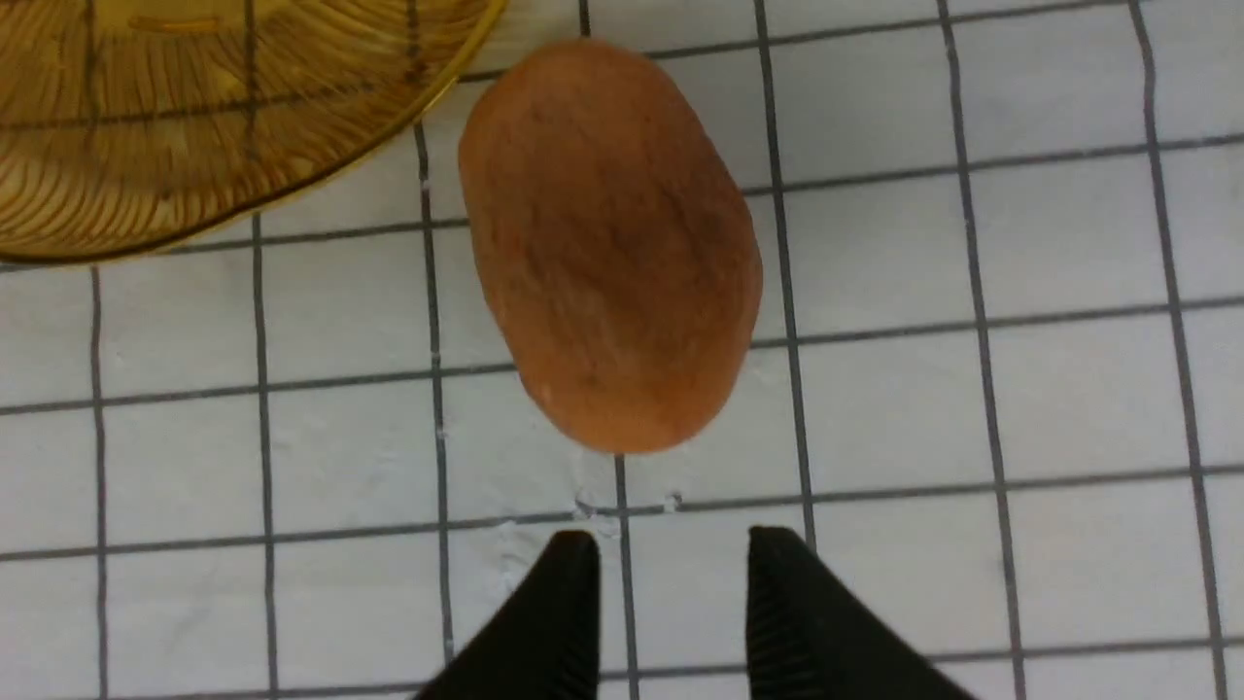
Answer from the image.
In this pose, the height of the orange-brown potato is 6.0 centimetres.
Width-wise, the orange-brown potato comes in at 6.1 centimetres.
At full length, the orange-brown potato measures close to 9.0 centimetres.
